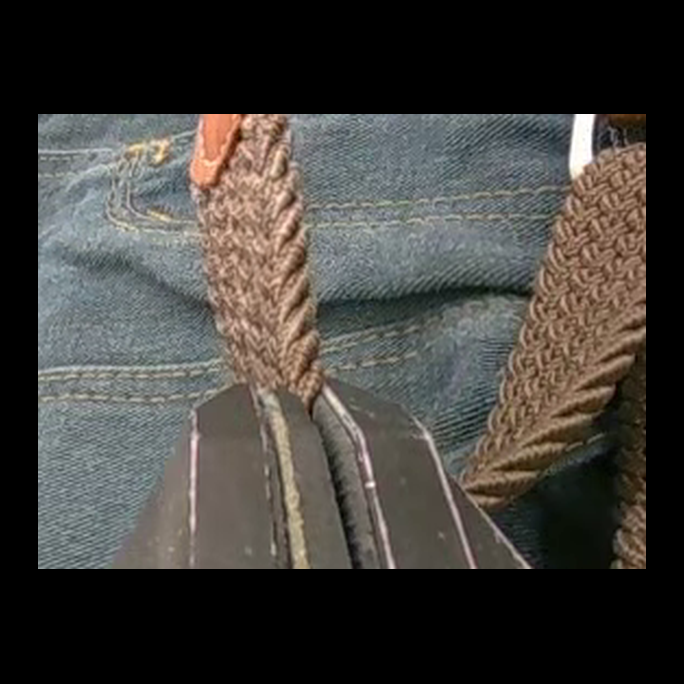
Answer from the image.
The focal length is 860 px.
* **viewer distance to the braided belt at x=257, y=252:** 11.3 centimeters.
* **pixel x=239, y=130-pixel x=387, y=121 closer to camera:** Pixel x=239, y=130.
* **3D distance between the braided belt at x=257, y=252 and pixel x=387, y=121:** 11.5 centimeters.
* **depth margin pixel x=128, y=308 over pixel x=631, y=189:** 9.0 centimeters.
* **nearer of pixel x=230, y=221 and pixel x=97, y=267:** Pixel x=230, y=221.
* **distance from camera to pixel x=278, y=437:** 7.7 centimeters.
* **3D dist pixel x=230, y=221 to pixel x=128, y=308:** 11.4 centimeters.
